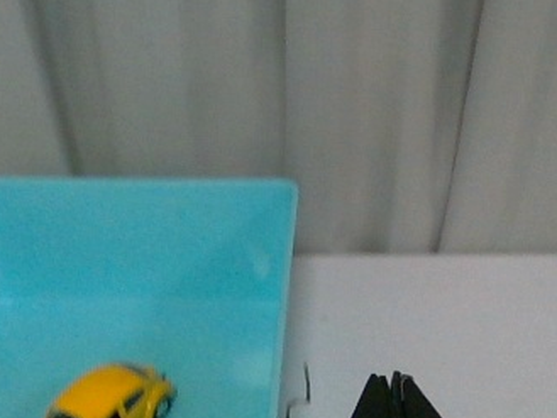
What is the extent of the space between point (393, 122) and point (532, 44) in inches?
4.28

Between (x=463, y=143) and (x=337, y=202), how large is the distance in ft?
0.353

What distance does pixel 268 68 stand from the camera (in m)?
0.478

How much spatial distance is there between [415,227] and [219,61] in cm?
20.8

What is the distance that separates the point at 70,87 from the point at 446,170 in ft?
0.940

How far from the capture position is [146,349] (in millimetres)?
470

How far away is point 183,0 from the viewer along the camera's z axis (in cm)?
44.9

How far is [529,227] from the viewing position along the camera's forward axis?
0.547m

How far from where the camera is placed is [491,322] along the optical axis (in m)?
0.494

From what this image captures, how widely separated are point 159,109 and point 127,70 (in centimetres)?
3.5

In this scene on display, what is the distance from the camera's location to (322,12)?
44.8cm

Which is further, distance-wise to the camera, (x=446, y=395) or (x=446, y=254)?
(x=446, y=254)

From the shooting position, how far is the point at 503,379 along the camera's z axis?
44.5cm

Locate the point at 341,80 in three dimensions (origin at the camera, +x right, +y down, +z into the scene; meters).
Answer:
(0.044, -0.090, 0.476)

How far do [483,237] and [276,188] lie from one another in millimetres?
201

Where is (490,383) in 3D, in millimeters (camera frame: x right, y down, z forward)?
(142, 117, 442)

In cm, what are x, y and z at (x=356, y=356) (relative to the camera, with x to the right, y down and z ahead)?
(5.4, 10.2, 46.3)

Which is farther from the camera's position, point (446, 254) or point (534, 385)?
point (446, 254)

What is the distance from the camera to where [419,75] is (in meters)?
0.473

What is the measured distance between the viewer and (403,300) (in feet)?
1.694
